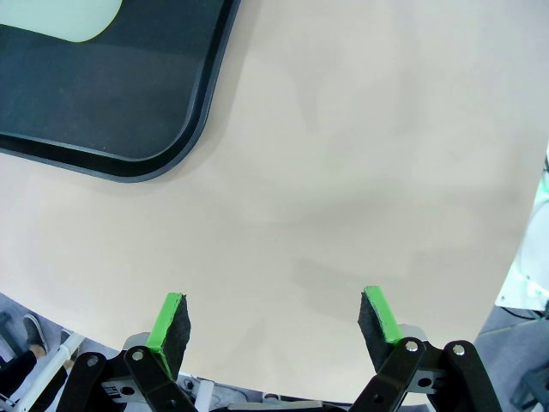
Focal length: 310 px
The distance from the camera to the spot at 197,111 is 199 mm.
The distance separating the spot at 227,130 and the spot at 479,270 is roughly 243 mm.
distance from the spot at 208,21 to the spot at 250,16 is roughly 30 mm
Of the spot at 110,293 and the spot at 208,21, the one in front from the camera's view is the spot at 208,21.
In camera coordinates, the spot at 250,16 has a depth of 189 mm.
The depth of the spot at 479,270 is 232 mm.
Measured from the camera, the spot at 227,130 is 207 mm away.
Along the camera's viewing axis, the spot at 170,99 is 200 mm out.
